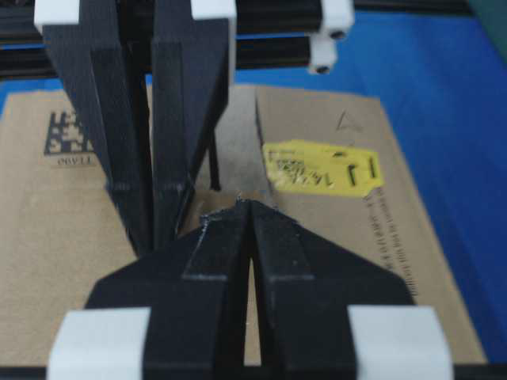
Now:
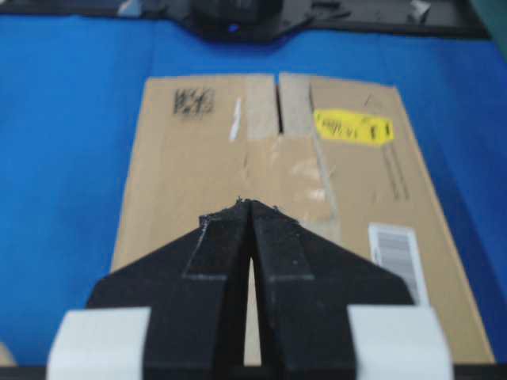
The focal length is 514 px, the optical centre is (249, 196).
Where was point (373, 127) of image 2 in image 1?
[351, 166]
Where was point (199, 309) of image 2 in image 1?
on the gripper
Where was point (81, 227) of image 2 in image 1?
out of view
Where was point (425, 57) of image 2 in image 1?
[399, 39]
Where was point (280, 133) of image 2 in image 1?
[213, 188]
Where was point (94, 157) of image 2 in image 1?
out of view
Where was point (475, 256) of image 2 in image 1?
[481, 320]
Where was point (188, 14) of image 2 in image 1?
out of view
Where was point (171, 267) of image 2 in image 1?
on the gripper
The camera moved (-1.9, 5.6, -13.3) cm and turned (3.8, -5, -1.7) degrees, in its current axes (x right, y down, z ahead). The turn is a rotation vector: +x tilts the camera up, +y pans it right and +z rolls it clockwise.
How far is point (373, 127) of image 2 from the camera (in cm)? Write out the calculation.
In image 1: (351, 166)
Lens distortion: small
With the camera's turn undone = (351, 166) rotated by (-3.8, 5, 1.7) degrees = (399, 204)
Shift in y = 204 - 127 = 77 px
Pixels from centre = 204 - 196 = 8 px
Depth = (focal length × move down - pixels from centre × move ahead) / shift = (514 × 5.6 - 8 × (-13.3)) / 77 = (2878.4 - (-106.4)) / 77 = 2984.8 / 77 = 38.8 cm
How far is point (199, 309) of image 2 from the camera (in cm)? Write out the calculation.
In image 1: it moves with the camera, so can't triangulate
Estimated depth ≈ 8.5 cm
